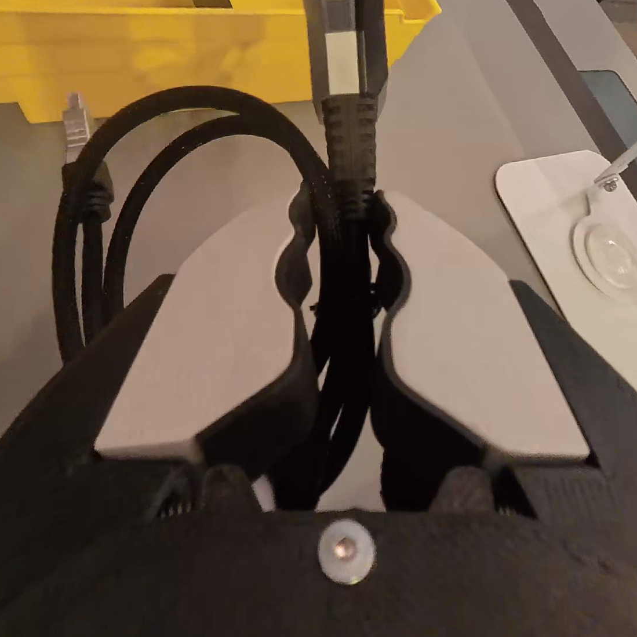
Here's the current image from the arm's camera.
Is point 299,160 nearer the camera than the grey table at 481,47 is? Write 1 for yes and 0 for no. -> 1
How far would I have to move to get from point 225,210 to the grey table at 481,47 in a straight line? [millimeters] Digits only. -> 360
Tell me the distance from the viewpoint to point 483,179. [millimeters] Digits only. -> 401
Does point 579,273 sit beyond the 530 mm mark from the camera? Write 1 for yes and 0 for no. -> 0
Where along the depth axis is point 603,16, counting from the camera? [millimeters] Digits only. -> 555
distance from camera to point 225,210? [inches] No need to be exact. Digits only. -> 13
